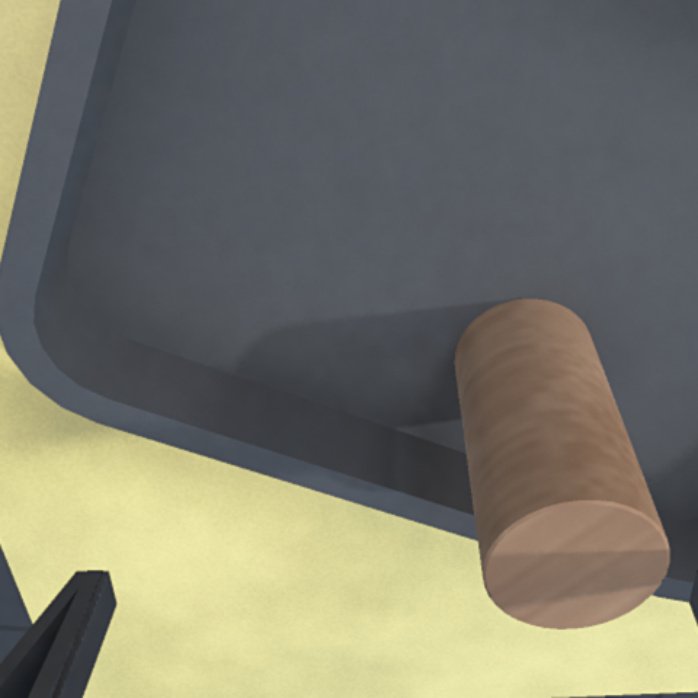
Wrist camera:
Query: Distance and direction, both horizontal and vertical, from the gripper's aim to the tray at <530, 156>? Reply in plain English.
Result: Shift it 23 millimeters right and 46 millimeters up.
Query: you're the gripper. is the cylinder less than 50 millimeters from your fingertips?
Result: yes
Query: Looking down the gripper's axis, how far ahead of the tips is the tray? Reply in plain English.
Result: Roughly 60 millimeters ahead of the tips.
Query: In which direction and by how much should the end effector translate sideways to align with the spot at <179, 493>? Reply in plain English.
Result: Around 54 millimeters left.
